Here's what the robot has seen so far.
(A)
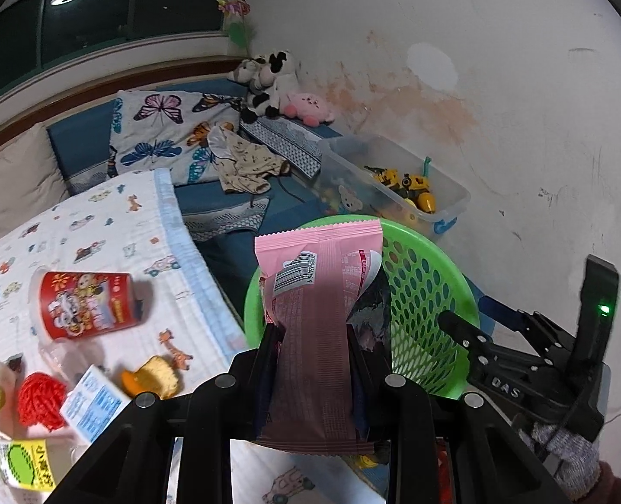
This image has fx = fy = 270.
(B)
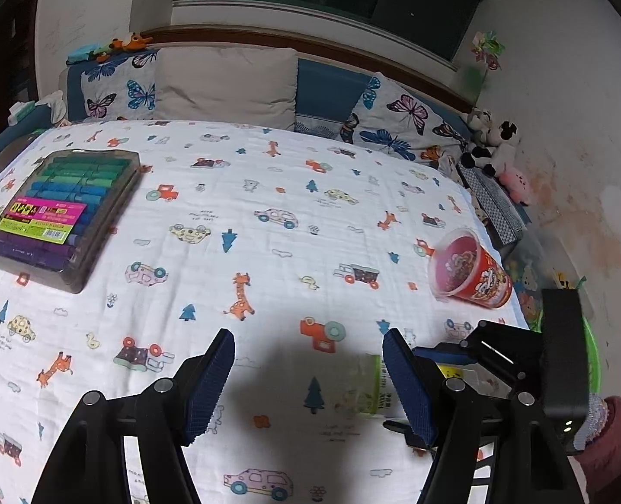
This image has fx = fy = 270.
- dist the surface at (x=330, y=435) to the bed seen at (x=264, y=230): 22.9 cm
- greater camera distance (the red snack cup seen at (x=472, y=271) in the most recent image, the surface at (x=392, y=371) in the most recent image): The red snack cup seen at (x=472, y=271) in the most recent image
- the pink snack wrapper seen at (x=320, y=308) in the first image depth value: 11.5 cm
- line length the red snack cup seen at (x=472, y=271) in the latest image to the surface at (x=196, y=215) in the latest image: 33.2 cm
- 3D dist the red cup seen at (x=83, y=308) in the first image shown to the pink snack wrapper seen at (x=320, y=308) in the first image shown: 23.0 cm
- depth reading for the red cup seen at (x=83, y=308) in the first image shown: 17.9 cm
